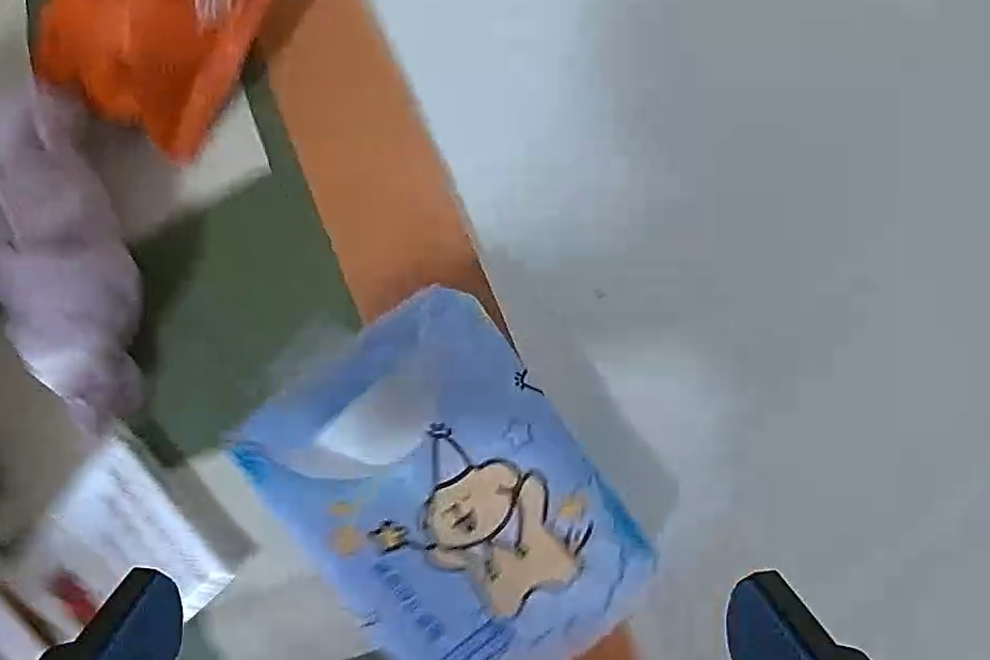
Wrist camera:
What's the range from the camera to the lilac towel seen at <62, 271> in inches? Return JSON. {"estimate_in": 6.0}
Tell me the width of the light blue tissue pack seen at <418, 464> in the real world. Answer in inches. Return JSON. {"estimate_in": 3.5}
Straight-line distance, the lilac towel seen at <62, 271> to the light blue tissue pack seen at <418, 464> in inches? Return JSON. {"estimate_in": 4.3}
